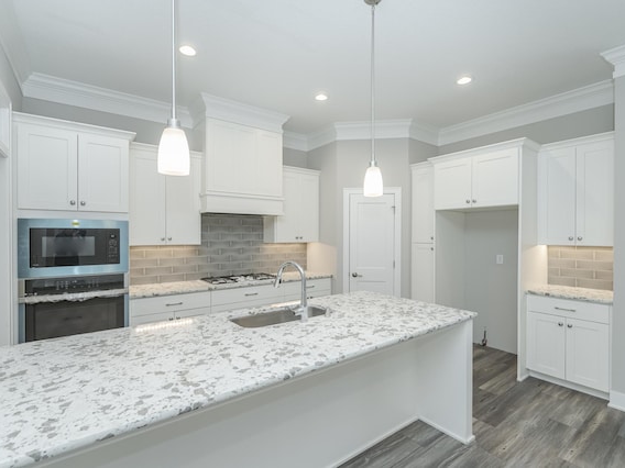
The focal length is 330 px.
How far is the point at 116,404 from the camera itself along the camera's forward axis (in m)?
1.01

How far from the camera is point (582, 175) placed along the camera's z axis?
304 cm

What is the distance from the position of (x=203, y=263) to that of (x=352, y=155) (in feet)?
7.44

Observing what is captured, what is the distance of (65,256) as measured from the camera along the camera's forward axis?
2594 mm

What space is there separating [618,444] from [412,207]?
274cm

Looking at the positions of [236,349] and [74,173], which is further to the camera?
[74,173]

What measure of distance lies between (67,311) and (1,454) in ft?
6.99

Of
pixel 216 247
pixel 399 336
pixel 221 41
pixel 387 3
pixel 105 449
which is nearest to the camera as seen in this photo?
pixel 105 449

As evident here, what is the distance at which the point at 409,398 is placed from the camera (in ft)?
8.03

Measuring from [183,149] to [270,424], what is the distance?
142cm

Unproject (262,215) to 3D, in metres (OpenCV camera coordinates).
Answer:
(-0.64, -0.23, 4.25)

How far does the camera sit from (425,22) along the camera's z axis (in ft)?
7.34

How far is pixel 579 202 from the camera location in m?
3.07

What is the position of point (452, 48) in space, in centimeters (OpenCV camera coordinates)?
(107, -141, 254)

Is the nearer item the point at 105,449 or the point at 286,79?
the point at 105,449

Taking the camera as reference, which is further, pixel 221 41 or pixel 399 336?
pixel 221 41

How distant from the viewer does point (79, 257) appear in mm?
2648

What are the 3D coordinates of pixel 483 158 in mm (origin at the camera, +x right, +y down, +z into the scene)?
(1756, -773, 3410)

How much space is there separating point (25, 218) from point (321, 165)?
3.17 meters

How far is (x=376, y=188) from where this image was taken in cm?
224

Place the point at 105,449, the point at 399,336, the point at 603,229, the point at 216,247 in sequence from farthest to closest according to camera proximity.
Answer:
the point at 216,247 → the point at 603,229 → the point at 399,336 → the point at 105,449

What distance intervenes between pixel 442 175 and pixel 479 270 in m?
1.31

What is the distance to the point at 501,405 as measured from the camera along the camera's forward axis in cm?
275
